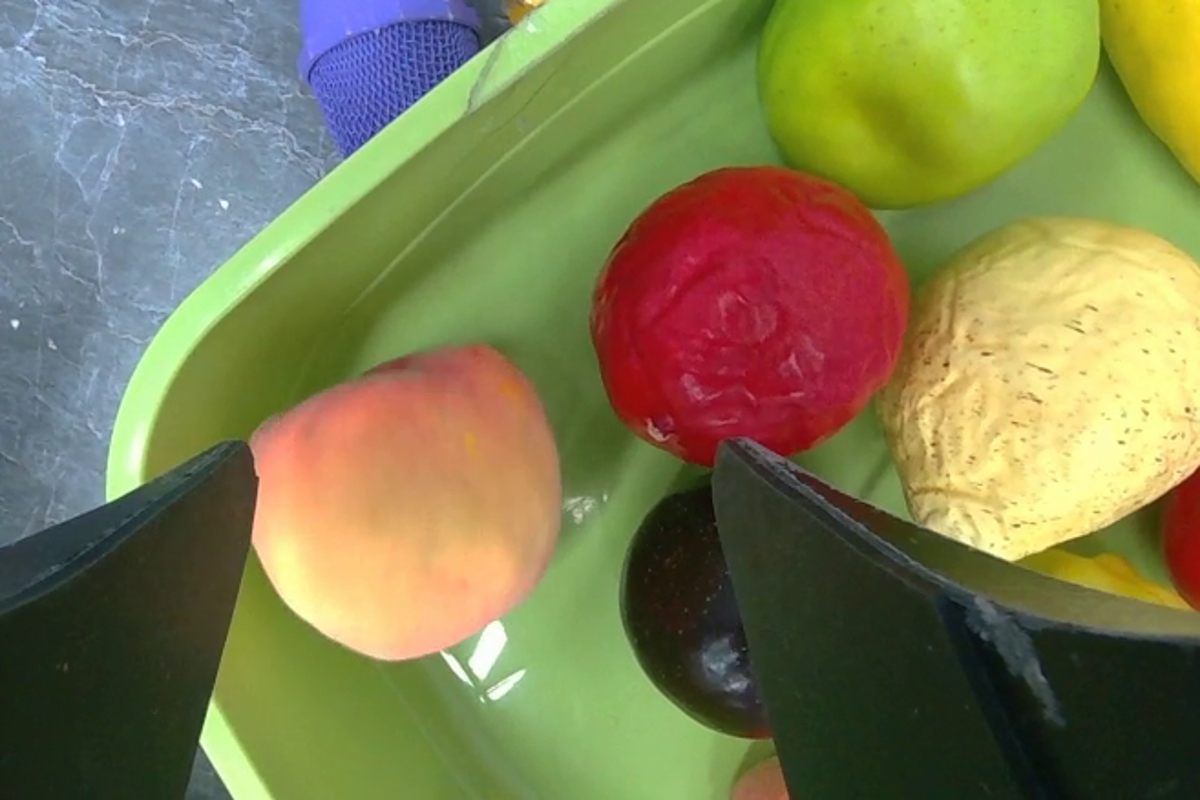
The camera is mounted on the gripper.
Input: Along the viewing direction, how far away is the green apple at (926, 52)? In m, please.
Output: Looks like 0.167 meters.
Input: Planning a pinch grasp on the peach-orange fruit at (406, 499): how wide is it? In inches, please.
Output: roughly 2.9 inches
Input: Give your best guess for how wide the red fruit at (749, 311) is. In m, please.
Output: I'd put it at 0.072 meters.
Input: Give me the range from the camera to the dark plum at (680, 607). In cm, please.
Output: 19.0 centimeters.
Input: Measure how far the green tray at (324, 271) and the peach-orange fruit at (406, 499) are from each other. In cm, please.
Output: About 5.5 centimeters.
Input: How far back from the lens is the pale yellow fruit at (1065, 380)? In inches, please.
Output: Its depth is about 6.7 inches.
